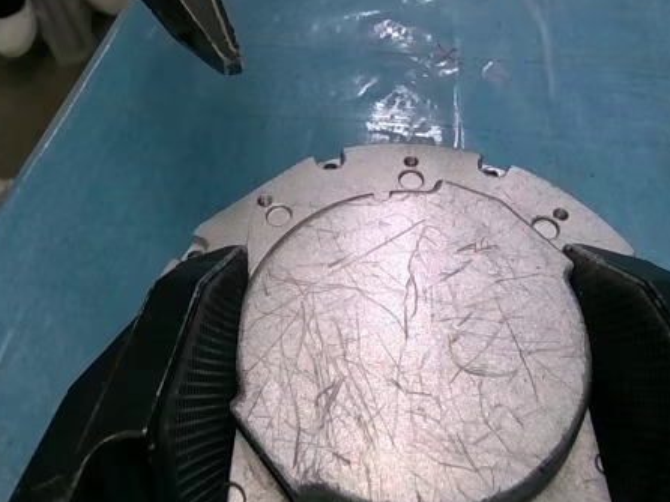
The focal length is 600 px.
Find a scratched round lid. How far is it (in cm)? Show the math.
Pixel: (415, 359)
Edge pixels: (247, 293), (586, 388)
Span in the image = sqrt((586 - 247)^2 + (388 - 293)^2) = 352 px
Real span: about 5.0 cm
Depth = focal length * real span / span in the image = 600 * 5.0 / 352 = 8.5 cm
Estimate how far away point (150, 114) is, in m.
0.207
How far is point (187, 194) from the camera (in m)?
0.184
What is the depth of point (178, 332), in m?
0.072
